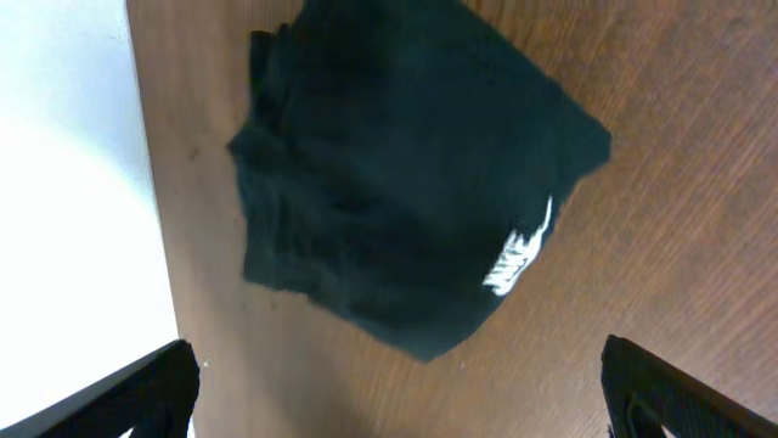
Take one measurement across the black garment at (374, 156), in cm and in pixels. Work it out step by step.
Actual size ≈ 15.0 cm
Edges: (251, 65), (524, 268)
Size in pixels = √((524 − 251)² + (268 − 65)²) = 340 px
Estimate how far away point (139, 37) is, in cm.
25.5
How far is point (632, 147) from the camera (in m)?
0.14
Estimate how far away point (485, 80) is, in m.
0.12
